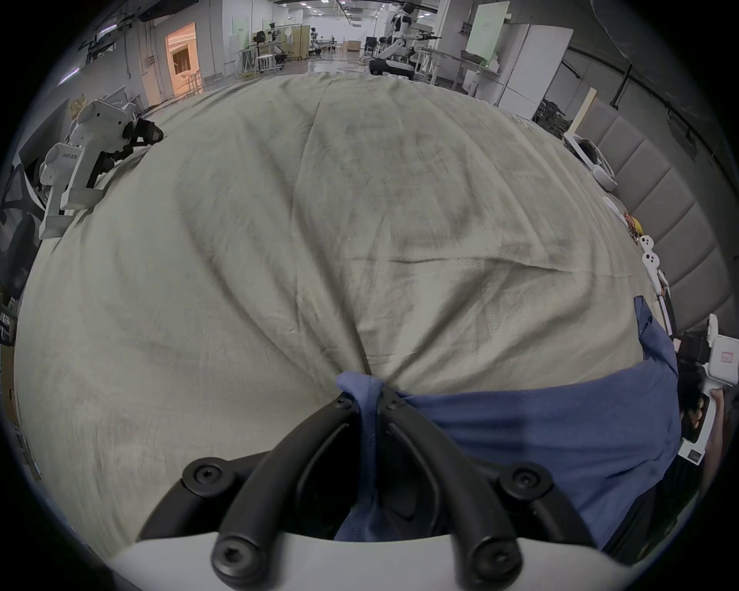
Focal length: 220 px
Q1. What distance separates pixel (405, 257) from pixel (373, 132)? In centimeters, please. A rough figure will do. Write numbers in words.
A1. Seventeen centimetres.

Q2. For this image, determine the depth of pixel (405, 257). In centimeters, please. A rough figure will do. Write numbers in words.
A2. Thirteen centimetres.

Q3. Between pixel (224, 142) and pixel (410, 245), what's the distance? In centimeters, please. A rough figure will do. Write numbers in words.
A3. Twenty-four centimetres.

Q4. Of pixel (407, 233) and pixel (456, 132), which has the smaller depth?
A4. Pixel (407, 233).

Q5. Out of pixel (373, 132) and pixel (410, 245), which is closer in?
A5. Pixel (410, 245).

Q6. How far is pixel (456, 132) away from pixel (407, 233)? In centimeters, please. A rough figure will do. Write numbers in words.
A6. Twenty-five centimetres.

